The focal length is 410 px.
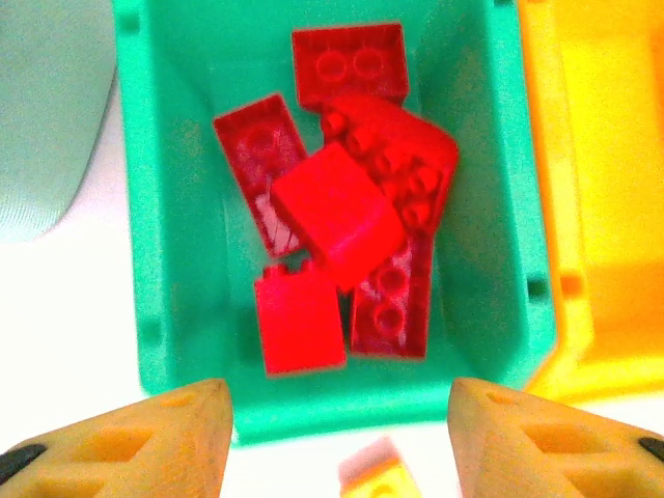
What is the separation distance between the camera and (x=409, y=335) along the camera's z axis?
0.559 ft

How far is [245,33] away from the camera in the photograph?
169 millimetres

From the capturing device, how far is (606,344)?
16.9 cm

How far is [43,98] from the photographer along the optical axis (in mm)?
146

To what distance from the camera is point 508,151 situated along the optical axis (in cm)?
12.0

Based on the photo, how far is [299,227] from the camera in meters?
0.148

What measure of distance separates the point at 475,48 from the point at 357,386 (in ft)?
0.407

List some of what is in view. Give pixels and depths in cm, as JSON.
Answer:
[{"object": "orange bin", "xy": [602, 187], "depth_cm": 19.8}, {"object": "pouch", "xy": [47, 114], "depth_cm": 15.1}]

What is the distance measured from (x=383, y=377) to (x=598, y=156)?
15.2 centimetres

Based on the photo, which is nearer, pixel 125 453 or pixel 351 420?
pixel 125 453

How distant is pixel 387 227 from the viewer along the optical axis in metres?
0.152

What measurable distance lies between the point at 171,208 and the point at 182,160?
0.075ft

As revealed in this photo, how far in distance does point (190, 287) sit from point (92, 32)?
0.375ft

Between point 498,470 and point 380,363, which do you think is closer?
point 498,470

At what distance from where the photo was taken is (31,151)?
15.0 cm

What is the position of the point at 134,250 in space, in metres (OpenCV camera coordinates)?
(-0.056, 0.001, 0.115)

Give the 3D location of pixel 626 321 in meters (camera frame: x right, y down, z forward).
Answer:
(0.142, 0.035, 0.196)
